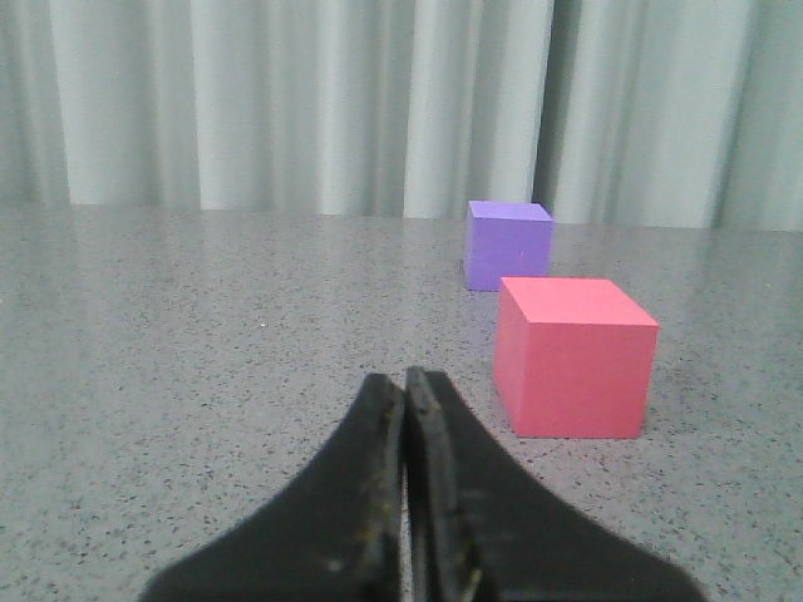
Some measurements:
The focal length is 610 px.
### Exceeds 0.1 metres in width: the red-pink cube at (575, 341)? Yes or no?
No.

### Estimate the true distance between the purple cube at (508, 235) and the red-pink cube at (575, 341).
About 0.200 metres.

